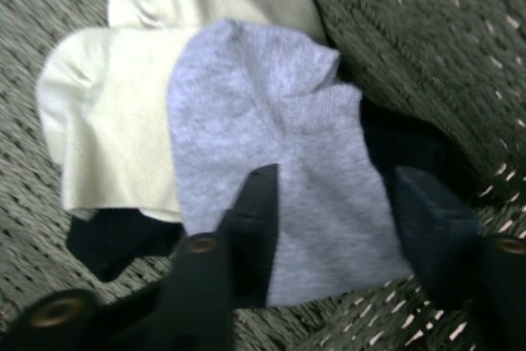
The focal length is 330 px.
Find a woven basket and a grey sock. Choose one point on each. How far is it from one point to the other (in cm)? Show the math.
Woven basket: pixel (499, 63), depth ≈ 10.9 cm
Grey sock: pixel (263, 110), depth ≈ 12.3 cm
Difference across the image ≈ 8.3 cm
Depth difference = 12.3 − 10.9 = 1.4 cm
Straight-line distance = √(difference across the image² + depth difference²) = √(8.3² + 1.4²) = 8.4 cm
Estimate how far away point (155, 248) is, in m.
0.158
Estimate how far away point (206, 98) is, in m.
0.120
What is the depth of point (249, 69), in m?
0.124
